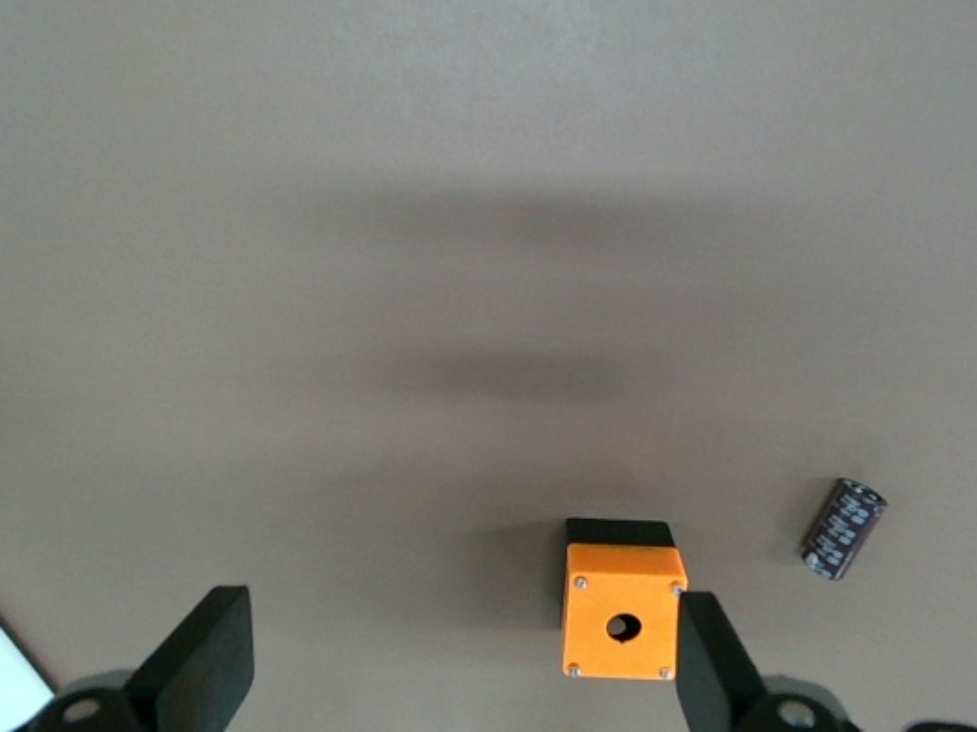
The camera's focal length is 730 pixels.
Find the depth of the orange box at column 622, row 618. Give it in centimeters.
Roughly 46.0 cm.
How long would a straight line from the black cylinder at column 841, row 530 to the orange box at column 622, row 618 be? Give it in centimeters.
Roughly 15.3 cm.
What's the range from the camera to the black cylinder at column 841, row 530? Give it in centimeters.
Roughly 46.7 cm.
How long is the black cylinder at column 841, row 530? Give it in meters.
Roughly 0.065 m.
